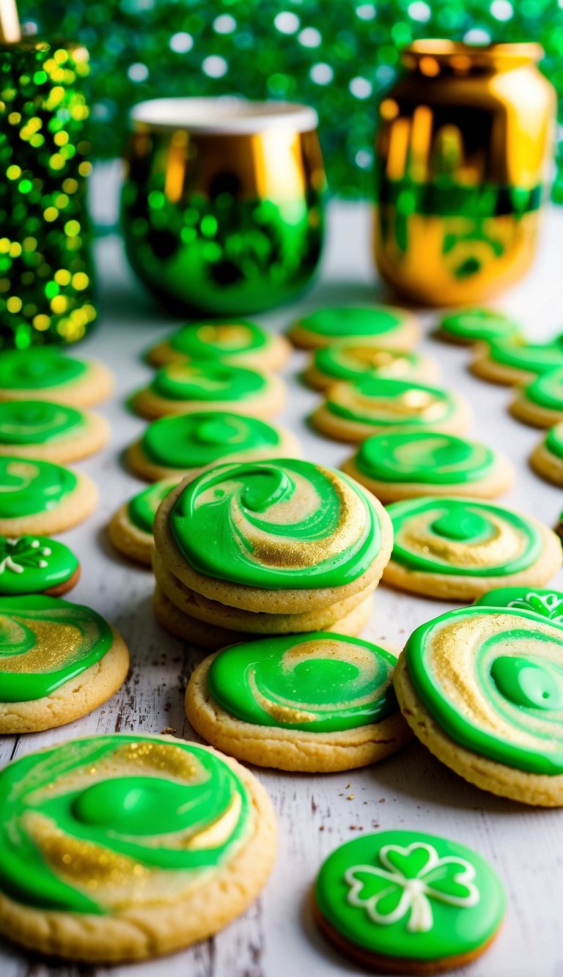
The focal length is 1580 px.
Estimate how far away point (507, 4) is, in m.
0.90
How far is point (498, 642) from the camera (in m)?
0.49
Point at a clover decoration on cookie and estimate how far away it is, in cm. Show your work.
Position in the image: (410, 885)
Edge pixels: (350, 890), (472, 880)
Size in the image = sqrt((472 - 350)^2 + (890 - 880)^2) = 122 px
Physical size: about 3.3 cm
Depth = focal length * physical size / size in the image = 1580 * 3.3 / 122 = 42.7 cm
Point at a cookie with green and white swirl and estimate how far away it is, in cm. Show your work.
Position in the image: (273, 536)
Edge pixels: (154, 531), (390, 540)
Size in the image = sqrt((390 - 154)^2 + (540 - 531)^2) = 236 px
Physical size: about 7.6 cm
Depth = focal length * physical size / size in the image = 1580 * 7.6 / 236 = 50.9 cm
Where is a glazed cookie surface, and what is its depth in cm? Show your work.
Position in the image: (299, 701)
Edge pixels: (186, 698), (397, 707)
Size in the image = sqrt((397 - 186)^2 + (707 - 698)^2) = 211 px
Physical size: about 6.4 cm
Depth = focal length * physical size / size in the image = 1580 * 6.4 / 211 = 47.9 cm
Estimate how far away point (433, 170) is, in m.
0.77
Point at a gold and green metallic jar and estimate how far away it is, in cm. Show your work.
Position in the image: (462, 169)
Edge pixels: (439, 304), (482, 48)
Size in the image = sqrt((482 - 439)^2 + (304 - 48)^2) = 260 px
Physical size: about 12.8 cm
Depth = focal length * physical size / size in the image = 1580 * 12.8 / 260 = 77.8 cm
